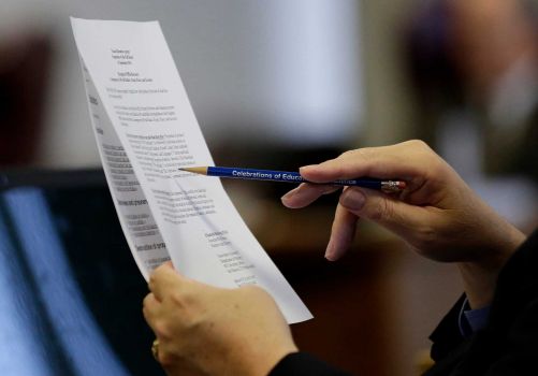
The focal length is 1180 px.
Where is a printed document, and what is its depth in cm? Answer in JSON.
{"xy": [157, 158], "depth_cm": 91.4}
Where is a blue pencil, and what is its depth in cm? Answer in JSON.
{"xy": [293, 177], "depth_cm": 93.5}
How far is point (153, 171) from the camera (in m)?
0.90
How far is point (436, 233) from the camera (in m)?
0.97
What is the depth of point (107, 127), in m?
0.91
